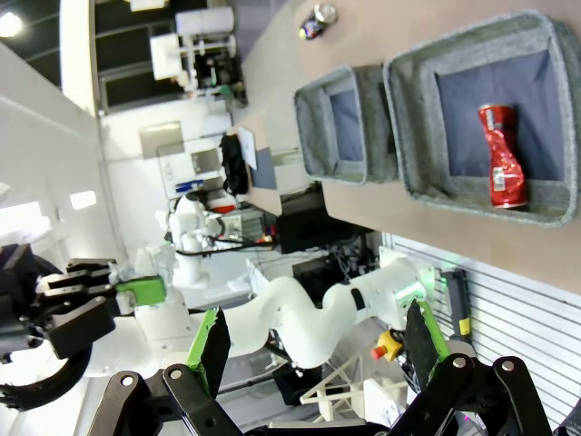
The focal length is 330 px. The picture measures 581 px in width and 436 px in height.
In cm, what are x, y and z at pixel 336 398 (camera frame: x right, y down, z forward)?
(33.7, 121.3, 213.1)

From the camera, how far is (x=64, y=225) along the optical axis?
2.87m

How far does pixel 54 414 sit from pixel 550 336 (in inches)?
102.98

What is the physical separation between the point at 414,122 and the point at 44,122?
3631mm

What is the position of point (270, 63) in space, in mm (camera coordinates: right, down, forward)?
(-203, -1869, 3488)

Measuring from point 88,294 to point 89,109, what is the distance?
19.186 feet

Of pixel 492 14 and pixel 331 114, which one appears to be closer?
pixel 492 14

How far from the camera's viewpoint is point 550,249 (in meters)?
0.33

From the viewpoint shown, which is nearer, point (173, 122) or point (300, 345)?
point (300, 345)

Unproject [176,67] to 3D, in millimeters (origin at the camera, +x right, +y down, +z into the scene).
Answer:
(-1785, -2533, 4681)

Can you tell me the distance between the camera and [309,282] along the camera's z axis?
2955 millimetres

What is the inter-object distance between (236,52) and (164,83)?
1.56 metres

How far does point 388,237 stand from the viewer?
0.95 m

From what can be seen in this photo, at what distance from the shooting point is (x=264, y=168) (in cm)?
192.3

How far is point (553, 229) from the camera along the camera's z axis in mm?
323

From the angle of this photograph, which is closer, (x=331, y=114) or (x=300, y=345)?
(x=300, y=345)

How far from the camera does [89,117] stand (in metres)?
4.56

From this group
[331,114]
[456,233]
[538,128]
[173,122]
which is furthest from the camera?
[173,122]

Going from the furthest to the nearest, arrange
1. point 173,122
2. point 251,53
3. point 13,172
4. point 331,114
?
point 173,122 → point 251,53 → point 13,172 → point 331,114

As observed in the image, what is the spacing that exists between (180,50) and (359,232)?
4.40 metres

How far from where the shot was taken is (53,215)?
2.64 meters

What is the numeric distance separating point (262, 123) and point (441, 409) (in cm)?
185.2

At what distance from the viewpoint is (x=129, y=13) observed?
4820 millimetres
